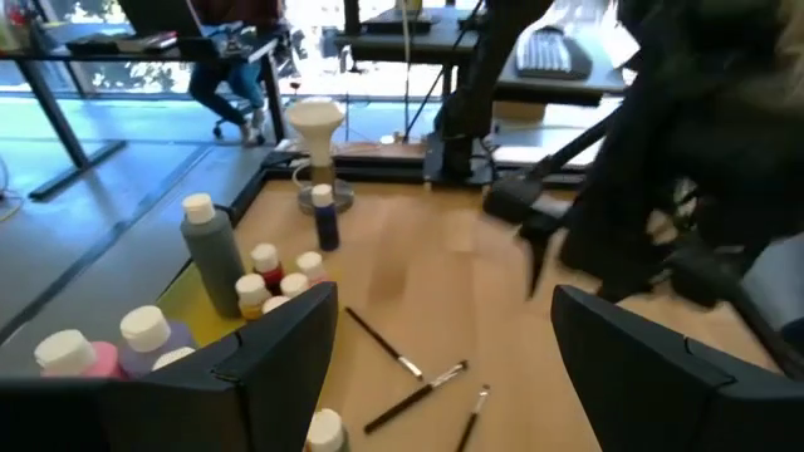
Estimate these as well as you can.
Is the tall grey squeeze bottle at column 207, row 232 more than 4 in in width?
Nope
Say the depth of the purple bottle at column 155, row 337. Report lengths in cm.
Depth: 29.5 cm.
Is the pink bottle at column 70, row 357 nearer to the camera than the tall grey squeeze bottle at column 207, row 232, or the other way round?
The pink bottle, it seems.
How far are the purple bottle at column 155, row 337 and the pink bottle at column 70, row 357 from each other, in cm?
Approximately 5.0 cm.
